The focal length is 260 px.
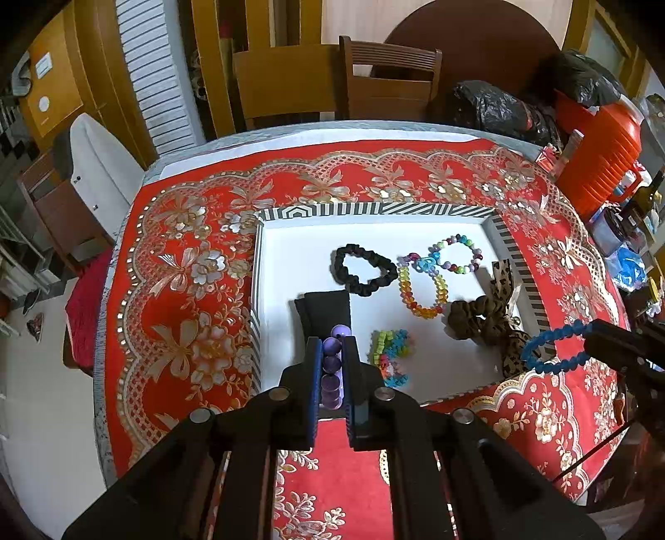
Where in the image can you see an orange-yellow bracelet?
(423, 290)

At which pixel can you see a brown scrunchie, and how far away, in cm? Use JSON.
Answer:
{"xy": [477, 315], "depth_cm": 24.9}

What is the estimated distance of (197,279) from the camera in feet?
0.914

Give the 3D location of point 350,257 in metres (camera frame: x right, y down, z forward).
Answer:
(0.020, -0.025, 0.299)

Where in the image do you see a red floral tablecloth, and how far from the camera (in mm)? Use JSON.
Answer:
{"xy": [179, 290], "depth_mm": 270}

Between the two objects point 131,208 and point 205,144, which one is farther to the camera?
point 205,144

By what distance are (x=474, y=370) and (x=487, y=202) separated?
0.297 meters

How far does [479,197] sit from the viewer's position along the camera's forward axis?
38.0cm

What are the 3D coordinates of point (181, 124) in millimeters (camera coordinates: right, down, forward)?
(-593, -605, 735)

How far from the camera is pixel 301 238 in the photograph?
12.19 inches

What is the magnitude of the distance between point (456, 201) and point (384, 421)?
39.0 centimetres

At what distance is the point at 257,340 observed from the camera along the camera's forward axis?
8.76 inches

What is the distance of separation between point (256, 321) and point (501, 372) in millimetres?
272

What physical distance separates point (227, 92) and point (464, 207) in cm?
90.2

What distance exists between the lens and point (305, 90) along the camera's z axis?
715 millimetres

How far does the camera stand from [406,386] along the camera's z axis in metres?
0.227

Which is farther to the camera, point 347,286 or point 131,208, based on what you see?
point 131,208

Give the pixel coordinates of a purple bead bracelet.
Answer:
[332, 361]

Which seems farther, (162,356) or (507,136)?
(507,136)

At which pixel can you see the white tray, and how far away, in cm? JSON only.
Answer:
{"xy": [290, 249], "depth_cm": 30.1}

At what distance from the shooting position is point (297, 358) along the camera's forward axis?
23.9 cm

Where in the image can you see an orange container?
[599, 153]

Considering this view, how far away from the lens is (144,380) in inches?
8.33
